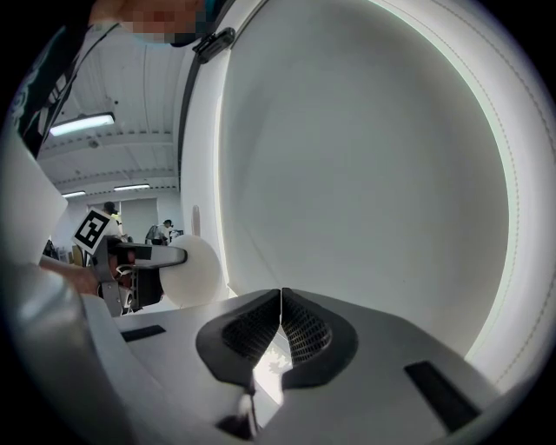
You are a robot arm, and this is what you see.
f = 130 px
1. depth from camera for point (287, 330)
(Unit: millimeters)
Approximately 89mm.
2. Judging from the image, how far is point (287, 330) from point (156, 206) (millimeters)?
Around 6318mm, point to point.
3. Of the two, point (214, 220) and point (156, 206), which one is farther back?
I'd go with point (156, 206).
